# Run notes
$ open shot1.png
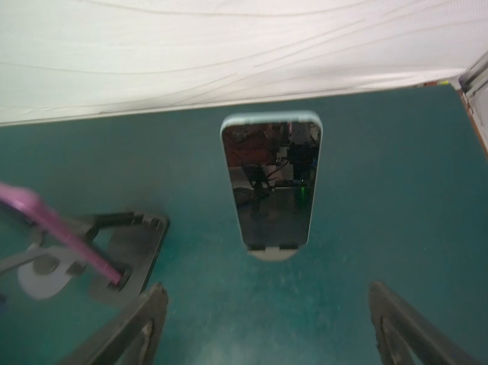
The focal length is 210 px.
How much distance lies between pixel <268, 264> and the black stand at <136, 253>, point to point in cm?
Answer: Approx. 18.3cm.
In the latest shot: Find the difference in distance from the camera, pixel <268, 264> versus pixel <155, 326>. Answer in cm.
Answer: Approx. 18.1cm.
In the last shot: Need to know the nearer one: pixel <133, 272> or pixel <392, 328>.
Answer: Pixel <392, 328>.
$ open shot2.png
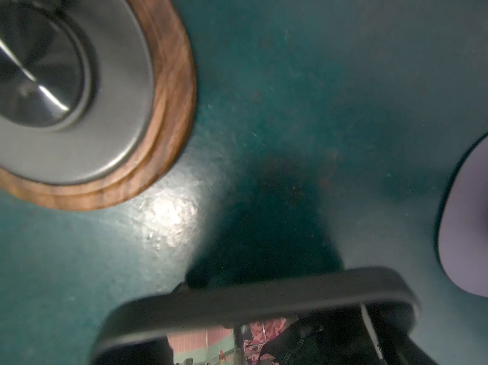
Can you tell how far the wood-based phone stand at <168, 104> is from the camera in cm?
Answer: Approx. 7.9cm.
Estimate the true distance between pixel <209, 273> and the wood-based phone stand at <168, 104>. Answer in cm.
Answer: Approx. 7.2cm.
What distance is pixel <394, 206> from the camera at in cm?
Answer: Approx. 9.0cm.
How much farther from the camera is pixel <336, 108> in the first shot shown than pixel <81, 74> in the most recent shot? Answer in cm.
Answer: 25.7cm.
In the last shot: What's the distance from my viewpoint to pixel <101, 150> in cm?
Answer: Approx. 8.2cm.
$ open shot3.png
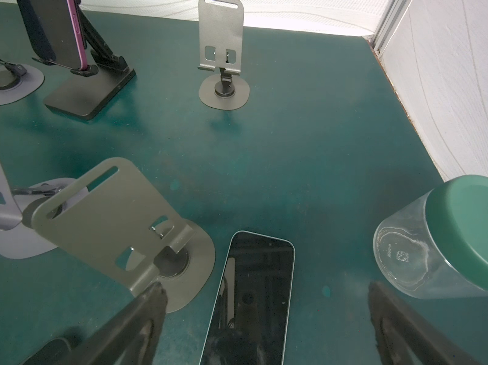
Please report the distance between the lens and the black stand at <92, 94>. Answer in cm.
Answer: Approx. 32.9cm.
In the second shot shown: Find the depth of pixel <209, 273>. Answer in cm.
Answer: Approx. 10.2cm.
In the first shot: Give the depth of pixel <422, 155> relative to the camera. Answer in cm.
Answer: Approx. 28.6cm.
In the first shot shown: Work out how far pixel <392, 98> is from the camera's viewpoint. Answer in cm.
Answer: Approx. 32.0cm.
